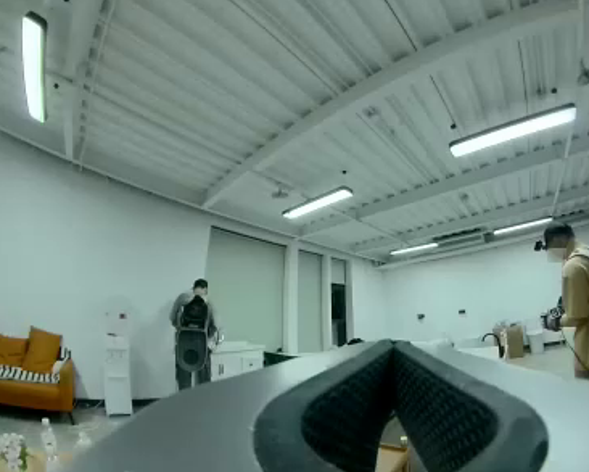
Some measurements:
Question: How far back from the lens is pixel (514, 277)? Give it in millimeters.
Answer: Approximately 3546 mm.

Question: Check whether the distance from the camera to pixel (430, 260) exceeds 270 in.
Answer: No.

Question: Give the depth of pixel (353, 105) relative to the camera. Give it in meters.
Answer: I'd estimate 1.636 m.

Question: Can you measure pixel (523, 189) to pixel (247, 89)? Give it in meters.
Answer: Around 3.879 m.

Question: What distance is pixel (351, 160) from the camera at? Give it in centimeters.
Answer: Close to 259.6 cm.

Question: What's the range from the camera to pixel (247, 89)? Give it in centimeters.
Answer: Somewhere near 186.2 cm.

